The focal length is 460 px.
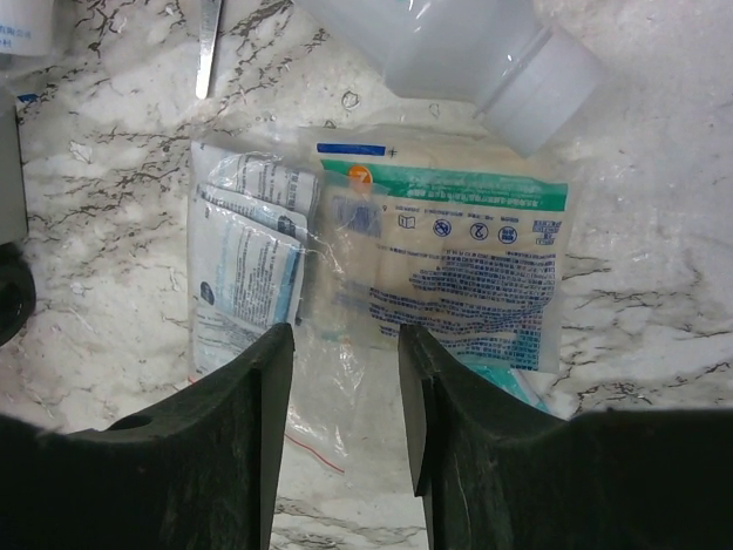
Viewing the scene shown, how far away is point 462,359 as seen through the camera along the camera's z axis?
0.532 feet

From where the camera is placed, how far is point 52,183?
202 millimetres

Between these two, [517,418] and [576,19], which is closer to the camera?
[517,418]

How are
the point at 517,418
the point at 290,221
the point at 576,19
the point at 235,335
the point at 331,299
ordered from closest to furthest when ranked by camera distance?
1. the point at 517,418
2. the point at 576,19
3. the point at 290,221
4. the point at 331,299
5. the point at 235,335

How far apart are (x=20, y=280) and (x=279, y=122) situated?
15.8 centimetres

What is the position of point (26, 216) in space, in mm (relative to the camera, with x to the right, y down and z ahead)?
(-159, -27, 213)

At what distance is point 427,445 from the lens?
0.09 metres

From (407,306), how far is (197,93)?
0.357 feet

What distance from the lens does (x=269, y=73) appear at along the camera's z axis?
15.8 centimetres

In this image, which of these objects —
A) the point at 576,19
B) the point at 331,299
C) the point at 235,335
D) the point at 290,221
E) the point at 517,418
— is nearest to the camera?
the point at 517,418

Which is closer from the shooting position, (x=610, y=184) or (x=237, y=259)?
(x=610, y=184)

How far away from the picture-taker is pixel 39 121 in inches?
7.56

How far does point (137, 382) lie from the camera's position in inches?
9.21

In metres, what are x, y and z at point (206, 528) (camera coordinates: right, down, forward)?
(-0.024, 0.037, 0.068)

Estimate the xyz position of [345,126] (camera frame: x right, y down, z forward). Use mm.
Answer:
(-7, -51, 157)

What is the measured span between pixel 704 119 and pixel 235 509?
0.15 metres

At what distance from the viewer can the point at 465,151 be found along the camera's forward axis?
5.34 inches

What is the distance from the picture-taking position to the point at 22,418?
0.27 metres

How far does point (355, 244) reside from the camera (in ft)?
0.52

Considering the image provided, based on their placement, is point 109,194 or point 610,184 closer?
point 610,184

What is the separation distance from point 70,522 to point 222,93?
0.15 m

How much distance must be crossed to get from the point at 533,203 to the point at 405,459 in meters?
0.13

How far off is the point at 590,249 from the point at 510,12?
0.08 metres
